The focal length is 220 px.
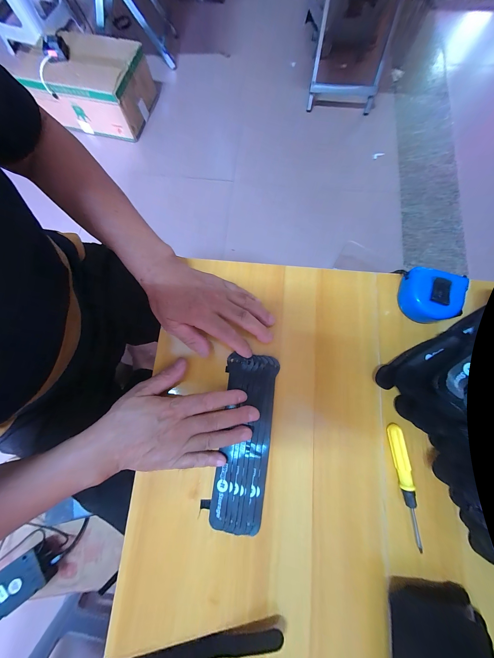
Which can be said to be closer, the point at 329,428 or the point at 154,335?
the point at 329,428

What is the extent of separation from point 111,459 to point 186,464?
3.07 inches

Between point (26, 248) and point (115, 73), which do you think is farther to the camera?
point (115, 73)

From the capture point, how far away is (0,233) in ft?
0.905

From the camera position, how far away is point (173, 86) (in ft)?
3.850

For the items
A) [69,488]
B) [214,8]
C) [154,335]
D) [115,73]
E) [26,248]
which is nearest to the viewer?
[69,488]

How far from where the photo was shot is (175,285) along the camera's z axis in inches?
10.53

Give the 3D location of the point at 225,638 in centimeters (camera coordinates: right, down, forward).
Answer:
(-2.3, 32.4, 23.4)

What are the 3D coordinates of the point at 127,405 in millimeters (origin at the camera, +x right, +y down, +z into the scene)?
(-136, 87, 253)

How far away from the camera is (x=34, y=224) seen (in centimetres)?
28.8

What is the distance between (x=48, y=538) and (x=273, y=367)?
63.3 cm

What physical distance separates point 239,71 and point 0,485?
182.2 cm

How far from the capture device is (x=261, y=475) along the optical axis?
0.880ft

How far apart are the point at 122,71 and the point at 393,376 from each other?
1372mm

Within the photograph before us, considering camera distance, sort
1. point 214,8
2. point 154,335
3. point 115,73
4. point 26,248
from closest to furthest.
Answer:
point 26,248, point 154,335, point 115,73, point 214,8

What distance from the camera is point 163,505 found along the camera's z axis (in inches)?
10.51

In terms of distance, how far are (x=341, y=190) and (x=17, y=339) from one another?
1.241 meters

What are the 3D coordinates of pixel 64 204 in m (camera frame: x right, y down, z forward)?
(-0.236, -0.161, 0.289)

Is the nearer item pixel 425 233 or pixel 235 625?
pixel 235 625

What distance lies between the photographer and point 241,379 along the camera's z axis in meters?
0.292

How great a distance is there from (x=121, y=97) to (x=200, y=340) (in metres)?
1.170

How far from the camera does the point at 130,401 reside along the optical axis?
10.02 inches

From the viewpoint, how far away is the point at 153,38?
3.277 feet
